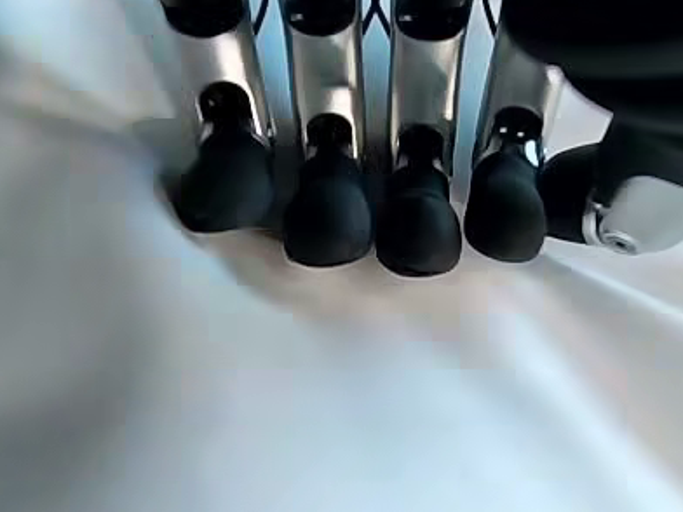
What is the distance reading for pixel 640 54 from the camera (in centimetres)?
7.6

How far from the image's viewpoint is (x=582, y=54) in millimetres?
80

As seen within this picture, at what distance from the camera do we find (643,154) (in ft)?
0.400

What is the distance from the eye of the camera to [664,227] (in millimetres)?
137

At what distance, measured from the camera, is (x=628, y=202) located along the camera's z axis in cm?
13.5
